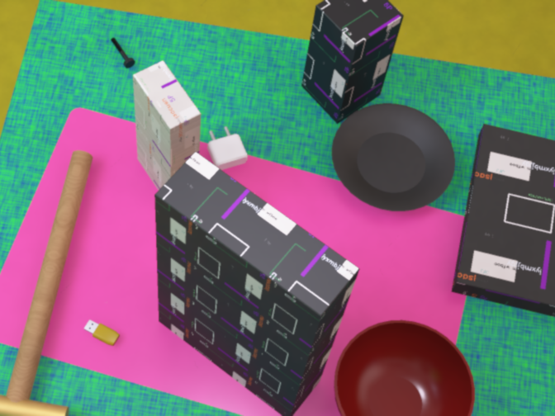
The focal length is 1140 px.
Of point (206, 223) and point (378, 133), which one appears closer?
point (206, 223)

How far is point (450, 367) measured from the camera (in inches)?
48.45

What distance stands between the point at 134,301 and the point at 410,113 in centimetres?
41.1

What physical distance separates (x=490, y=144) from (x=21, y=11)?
1.450 meters

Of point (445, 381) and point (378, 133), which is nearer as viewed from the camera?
point (445, 381)

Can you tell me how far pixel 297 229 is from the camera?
38.92 inches

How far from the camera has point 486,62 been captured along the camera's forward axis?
2.547 m

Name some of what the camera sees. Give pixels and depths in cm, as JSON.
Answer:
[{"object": "box", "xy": [163, 123], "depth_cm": 117.8}, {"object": "bolt", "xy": [127, 60], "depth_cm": 140.0}, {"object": "plug", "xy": [226, 150], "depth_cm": 134.7}]

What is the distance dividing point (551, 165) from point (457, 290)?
0.199 m

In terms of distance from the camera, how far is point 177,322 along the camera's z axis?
3.997 feet

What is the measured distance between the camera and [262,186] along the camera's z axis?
4.430 feet

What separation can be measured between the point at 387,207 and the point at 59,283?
0.386 m

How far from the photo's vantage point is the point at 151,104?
46.63 inches

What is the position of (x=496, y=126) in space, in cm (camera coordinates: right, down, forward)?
(26.6, -9.9, 138.1)

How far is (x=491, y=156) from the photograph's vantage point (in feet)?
4.464

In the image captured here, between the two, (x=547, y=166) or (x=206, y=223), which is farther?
(x=547, y=166)

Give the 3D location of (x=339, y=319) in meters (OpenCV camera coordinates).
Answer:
(0.058, 0.105, 1.065)

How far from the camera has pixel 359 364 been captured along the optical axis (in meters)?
1.239
